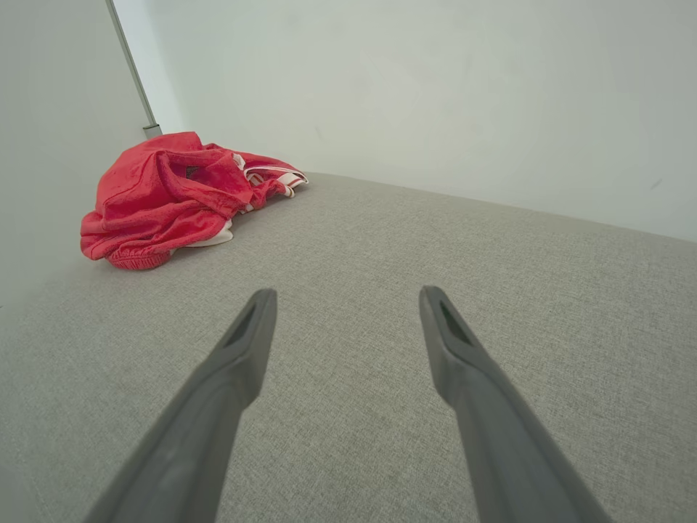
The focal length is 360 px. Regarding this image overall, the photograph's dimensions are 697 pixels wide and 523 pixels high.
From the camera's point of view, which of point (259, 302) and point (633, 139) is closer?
point (259, 302)

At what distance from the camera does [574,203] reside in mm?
519

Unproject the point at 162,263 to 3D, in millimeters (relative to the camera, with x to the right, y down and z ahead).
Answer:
(-201, 2, 388)

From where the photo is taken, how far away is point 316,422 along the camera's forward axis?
19.8 cm

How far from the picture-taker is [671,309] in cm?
21.9

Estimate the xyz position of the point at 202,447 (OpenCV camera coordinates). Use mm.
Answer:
(-27, 34, 62)

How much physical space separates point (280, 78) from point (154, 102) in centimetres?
50.4

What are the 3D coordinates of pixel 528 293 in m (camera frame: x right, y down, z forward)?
(0.131, 0.023, 0.251)

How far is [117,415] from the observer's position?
0.239 metres

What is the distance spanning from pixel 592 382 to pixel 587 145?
0.420m

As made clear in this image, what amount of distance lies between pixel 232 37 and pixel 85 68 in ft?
1.358

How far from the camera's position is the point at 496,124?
0.547 metres

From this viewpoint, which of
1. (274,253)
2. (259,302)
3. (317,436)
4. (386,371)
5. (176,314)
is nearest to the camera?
(259,302)

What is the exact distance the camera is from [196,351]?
0.265 meters

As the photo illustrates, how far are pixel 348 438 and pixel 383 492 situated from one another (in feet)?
0.111

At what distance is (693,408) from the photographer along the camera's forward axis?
16.1 cm

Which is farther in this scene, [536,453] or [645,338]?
[645,338]

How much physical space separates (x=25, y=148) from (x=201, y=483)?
44.18 inches

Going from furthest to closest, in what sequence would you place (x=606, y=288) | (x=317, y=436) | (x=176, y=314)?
(x=176, y=314) → (x=606, y=288) → (x=317, y=436)

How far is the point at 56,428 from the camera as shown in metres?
0.242

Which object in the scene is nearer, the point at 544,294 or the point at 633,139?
the point at 544,294

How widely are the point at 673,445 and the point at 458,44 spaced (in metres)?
0.561

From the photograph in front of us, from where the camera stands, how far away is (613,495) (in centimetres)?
13.9
